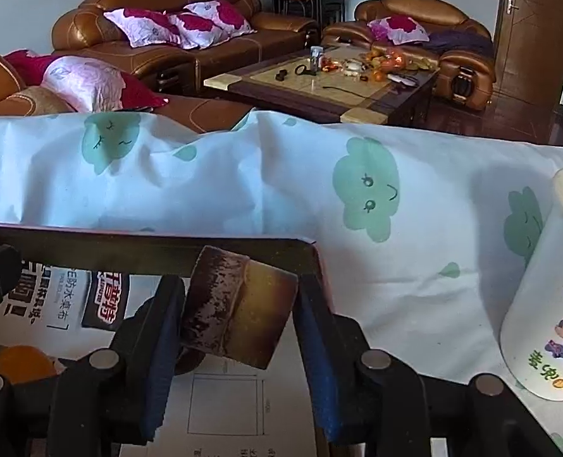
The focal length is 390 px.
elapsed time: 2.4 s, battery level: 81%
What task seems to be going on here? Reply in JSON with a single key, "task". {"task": "picking up or placing a brown and yellowish block at a shallow box"}
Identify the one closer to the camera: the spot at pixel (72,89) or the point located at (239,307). the point located at (239,307)
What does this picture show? A black gripper holds a brown and yellowish block over a shallow box on a table with a patterned cloth, with leather sofas and a low table in the background.
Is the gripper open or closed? Closed around a block
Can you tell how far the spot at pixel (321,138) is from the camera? 24.5 cm
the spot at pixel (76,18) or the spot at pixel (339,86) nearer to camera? the spot at pixel (339,86)
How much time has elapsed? The elapsed time is 2.4 s.
